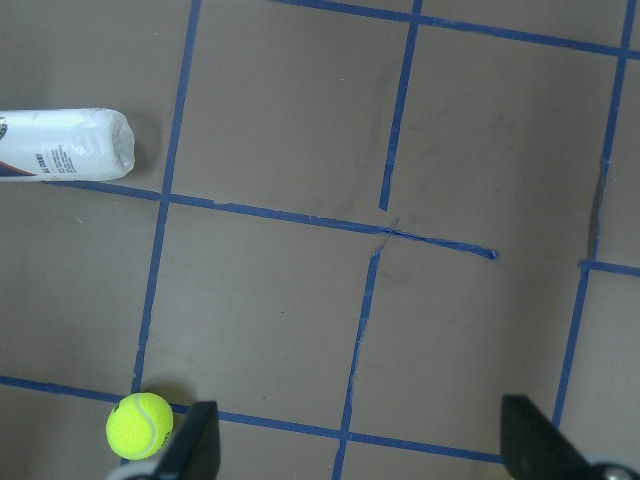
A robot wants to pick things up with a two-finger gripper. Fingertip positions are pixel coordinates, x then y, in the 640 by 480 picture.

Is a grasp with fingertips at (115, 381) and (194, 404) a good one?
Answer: No

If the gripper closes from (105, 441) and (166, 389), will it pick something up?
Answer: Yes

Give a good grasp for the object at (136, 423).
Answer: [[113, 395], [172, 447]]

